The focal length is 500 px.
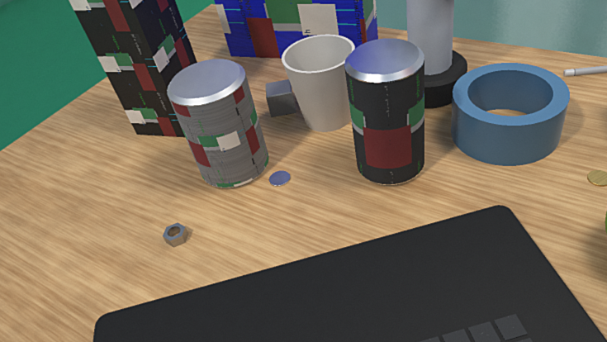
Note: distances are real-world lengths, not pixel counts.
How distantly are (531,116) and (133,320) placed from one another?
37.9 centimetres

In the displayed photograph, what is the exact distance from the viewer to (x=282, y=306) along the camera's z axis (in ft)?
1.25

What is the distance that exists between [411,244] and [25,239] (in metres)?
0.38

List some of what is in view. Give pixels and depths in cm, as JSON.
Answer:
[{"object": "nut", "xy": [173, 231], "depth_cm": 47.1}, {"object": "coin", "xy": [279, 178], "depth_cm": 50.4}]

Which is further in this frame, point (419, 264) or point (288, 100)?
point (288, 100)

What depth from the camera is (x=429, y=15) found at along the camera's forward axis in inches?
19.36

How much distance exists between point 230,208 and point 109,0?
23.0 cm

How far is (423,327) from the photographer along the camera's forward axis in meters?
0.35

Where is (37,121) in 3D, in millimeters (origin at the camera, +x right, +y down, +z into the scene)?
(-1128, -211, 2136)

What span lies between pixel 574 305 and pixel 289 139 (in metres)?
0.32

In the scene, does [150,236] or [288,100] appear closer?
[150,236]

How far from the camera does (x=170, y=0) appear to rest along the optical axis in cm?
53.8

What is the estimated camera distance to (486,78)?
1.649ft

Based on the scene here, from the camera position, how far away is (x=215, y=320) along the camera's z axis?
382mm

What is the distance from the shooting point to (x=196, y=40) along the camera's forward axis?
30.40 inches

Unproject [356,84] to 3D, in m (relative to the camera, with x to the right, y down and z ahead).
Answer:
(0.043, -0.070, 0.408)

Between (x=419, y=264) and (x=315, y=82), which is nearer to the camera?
(x=419, y=264)

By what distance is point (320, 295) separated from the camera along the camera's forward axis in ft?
1.25
